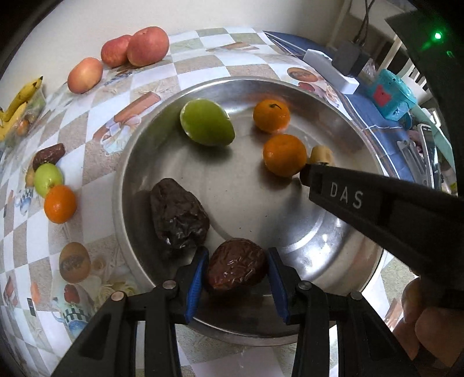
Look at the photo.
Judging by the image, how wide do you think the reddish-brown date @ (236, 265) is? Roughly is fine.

Looks like 38 millimetres.

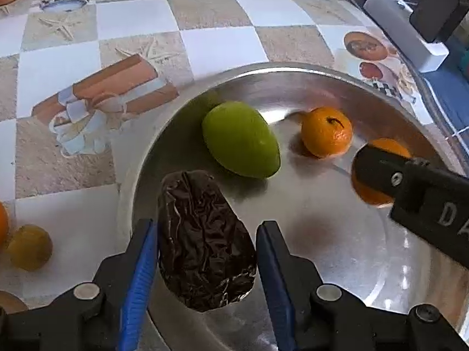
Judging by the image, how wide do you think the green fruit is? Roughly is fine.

Looks like 37 millimetres.

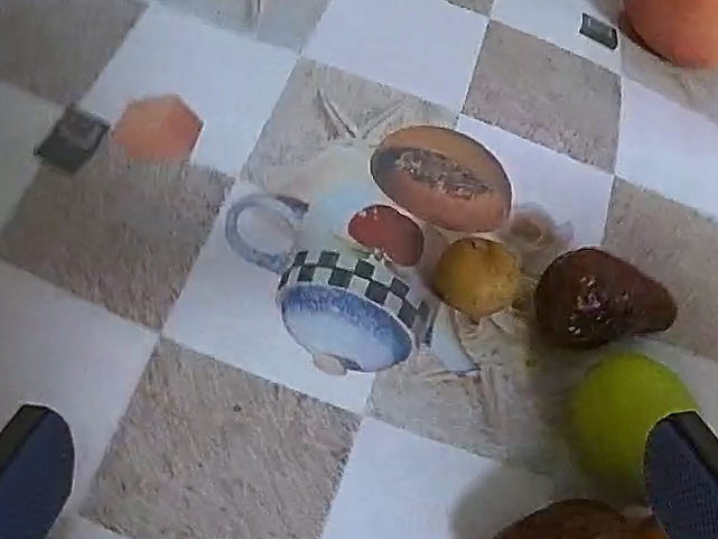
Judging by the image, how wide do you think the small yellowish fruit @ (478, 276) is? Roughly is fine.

Looks like 27 millimetres.

